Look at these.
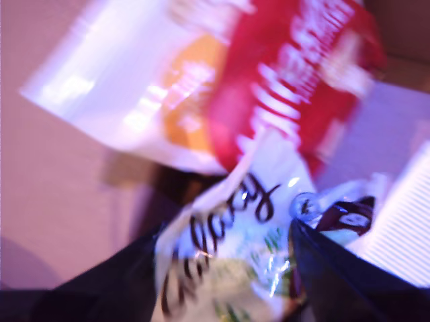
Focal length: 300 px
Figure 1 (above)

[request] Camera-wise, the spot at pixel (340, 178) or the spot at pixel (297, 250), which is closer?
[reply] The spot at pixel (297, 250)
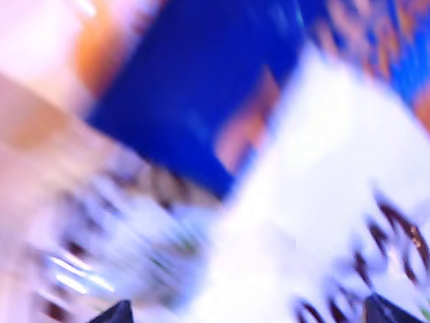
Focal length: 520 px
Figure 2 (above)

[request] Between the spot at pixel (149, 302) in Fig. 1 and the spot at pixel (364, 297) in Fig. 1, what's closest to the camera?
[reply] The spot at pixel (364, 297) in Fig. 1
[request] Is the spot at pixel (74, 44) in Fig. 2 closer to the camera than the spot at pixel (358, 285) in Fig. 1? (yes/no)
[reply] No
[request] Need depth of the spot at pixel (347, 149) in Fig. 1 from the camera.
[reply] 184 mm
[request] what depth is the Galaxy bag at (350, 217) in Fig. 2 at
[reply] 121 mm
